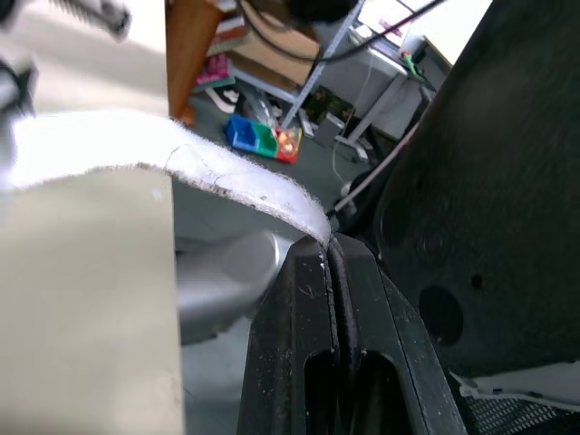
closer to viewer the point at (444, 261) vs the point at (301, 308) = point at (301, 308)
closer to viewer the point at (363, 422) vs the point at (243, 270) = point at (363, 422)
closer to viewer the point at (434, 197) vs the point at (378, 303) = point at (378, 303)
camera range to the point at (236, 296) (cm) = 39
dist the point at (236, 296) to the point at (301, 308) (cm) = 34
